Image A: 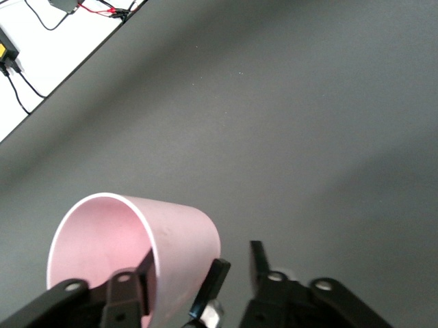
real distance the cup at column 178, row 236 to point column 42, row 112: 29.0 inches
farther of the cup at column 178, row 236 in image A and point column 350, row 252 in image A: Point column 350, row 252 in image A
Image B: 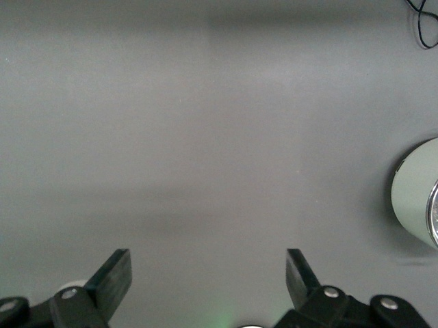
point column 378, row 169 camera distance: 23.4 inches
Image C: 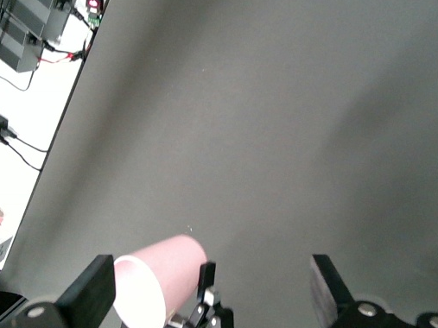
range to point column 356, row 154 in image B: 23.3 inches
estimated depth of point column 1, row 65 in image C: 33.3 inches
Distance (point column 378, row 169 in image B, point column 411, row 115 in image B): 5.2 inches
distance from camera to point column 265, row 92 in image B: 22.6 inches
